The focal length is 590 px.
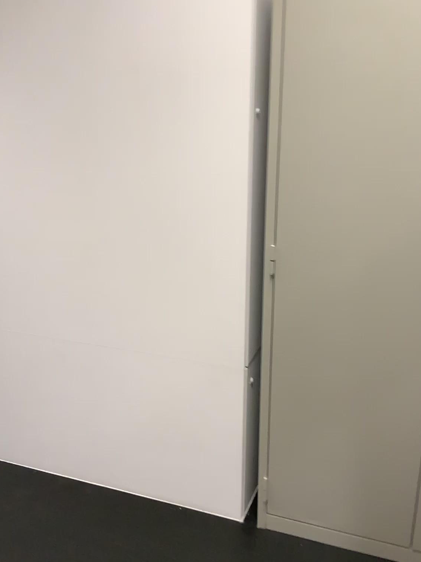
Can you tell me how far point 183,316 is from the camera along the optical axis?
192 centimetres

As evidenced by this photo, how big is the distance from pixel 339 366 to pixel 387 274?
1.05ft

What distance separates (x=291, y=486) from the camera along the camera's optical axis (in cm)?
194

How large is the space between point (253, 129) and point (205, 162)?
6.9 inches

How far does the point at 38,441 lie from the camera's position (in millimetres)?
2313

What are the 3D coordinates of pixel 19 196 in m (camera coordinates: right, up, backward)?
(-0.65, 0.29, -2.01)

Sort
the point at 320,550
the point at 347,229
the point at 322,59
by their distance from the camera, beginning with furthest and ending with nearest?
the point at 320,550 > the point at 347,229 > the point at 322,59

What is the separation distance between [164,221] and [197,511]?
1.05 metres

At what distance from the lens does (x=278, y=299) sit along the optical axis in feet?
5.81

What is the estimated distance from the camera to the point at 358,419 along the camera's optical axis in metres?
1.79

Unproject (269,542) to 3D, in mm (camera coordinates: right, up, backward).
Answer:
(197, -862, -1952)

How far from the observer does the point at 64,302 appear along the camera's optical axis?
2073 millimetres

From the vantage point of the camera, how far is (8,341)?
222cm

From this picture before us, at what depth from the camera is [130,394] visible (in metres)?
2.09

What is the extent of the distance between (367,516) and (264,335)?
2.22 feet

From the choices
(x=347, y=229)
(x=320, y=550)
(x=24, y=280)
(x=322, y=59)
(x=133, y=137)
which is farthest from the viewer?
(x=24, y=280)

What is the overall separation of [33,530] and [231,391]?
823 millimetres

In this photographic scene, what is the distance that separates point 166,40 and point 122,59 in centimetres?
15

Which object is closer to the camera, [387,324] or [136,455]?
[387,324]

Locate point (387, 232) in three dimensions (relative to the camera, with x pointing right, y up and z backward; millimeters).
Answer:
(481, 132, -1601)

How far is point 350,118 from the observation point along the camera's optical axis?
5.07ft

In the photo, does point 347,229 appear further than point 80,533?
No

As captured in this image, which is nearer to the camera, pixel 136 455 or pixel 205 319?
pixel 205 319
